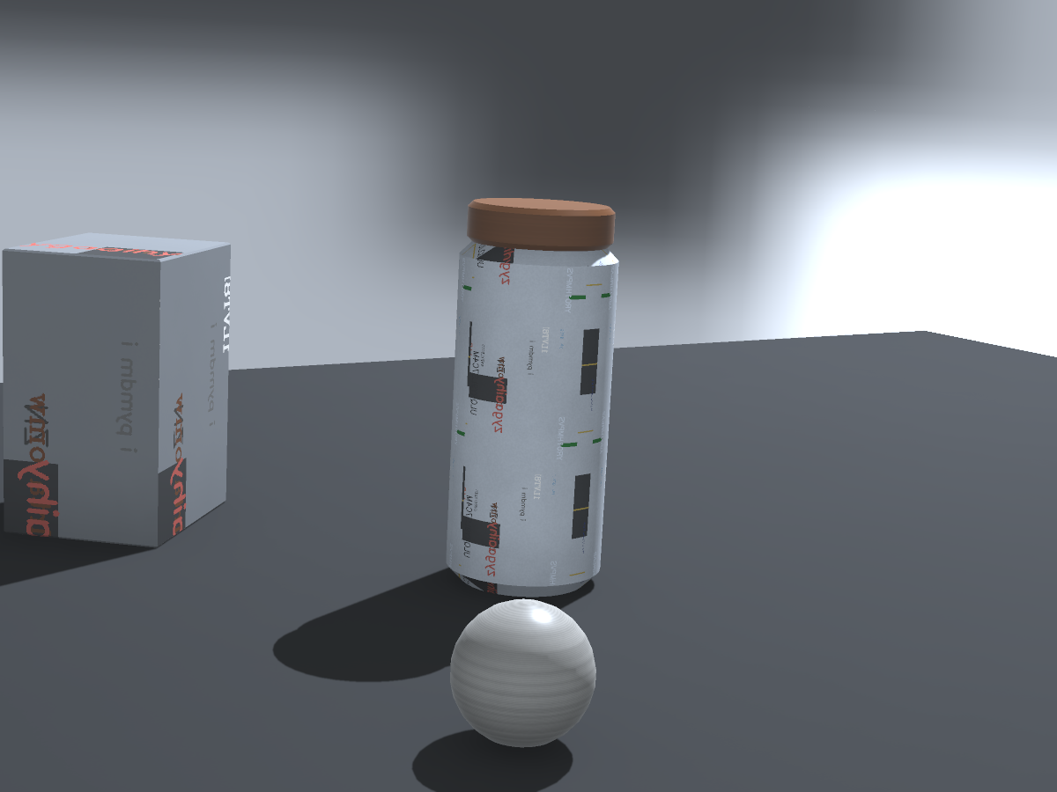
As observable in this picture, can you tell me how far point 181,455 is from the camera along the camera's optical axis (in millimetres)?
695

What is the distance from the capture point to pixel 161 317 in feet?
2.17

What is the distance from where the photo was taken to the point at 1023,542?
2.479 feet

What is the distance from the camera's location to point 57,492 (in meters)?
0.68

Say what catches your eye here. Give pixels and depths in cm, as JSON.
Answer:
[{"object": "box", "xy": [114, 386], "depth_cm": 66.7}, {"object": "ball", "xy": [522, 673], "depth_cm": 47.3}]

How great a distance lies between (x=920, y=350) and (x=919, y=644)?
737 millimetres

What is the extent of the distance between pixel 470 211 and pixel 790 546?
0.21 m

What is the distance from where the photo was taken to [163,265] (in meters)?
0.66

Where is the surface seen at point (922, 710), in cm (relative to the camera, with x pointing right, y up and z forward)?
(12.6, -10.1, 54.2)

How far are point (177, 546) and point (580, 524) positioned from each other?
0.552ft

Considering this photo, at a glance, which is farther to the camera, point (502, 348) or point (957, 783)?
point (502, 348)

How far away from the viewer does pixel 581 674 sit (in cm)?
48.2

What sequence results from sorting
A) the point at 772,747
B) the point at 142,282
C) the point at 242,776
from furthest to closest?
the point at 142,282 → the point at 772,747 → the point at 242,776

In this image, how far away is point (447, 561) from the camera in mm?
655

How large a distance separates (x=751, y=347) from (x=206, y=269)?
0.66m

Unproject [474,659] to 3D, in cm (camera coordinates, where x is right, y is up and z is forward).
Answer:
(-1.5, -7.5, 48.0)

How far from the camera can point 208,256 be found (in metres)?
0.71

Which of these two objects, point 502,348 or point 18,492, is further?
point 18,492
